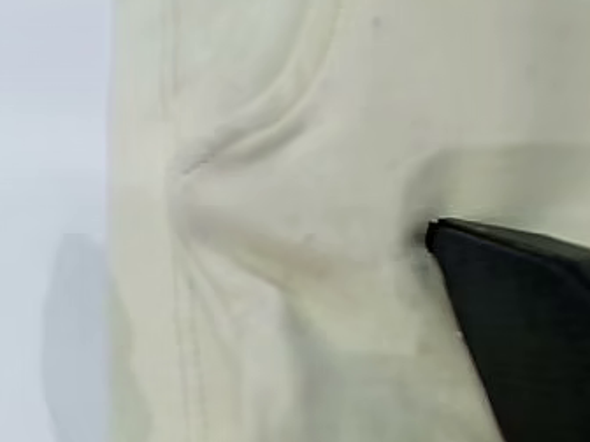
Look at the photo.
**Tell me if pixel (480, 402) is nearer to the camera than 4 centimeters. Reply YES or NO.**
NO.

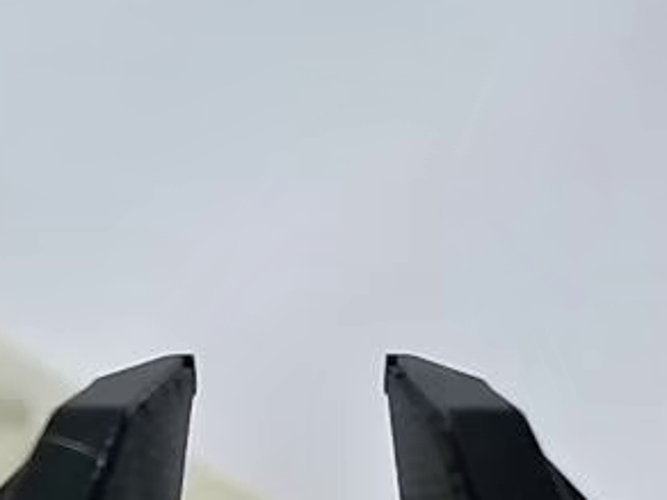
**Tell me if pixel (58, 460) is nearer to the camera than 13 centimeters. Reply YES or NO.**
YES.

